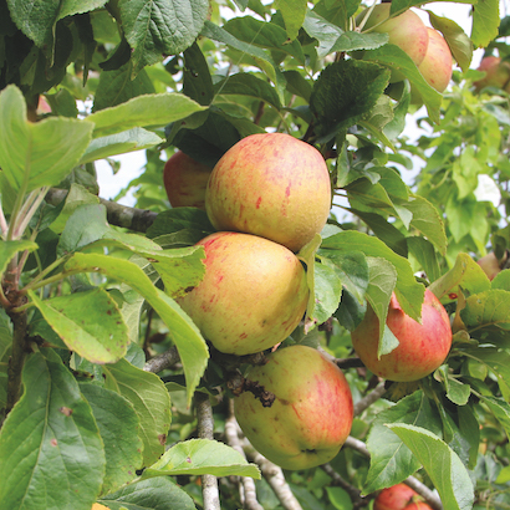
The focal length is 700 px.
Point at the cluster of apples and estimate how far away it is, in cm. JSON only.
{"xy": [266, 287], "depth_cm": 40.2}
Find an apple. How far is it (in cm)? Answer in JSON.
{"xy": [246, 292], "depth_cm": 39.8}
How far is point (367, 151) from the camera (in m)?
0.491
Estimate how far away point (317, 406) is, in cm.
47.9
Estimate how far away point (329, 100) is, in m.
0.471
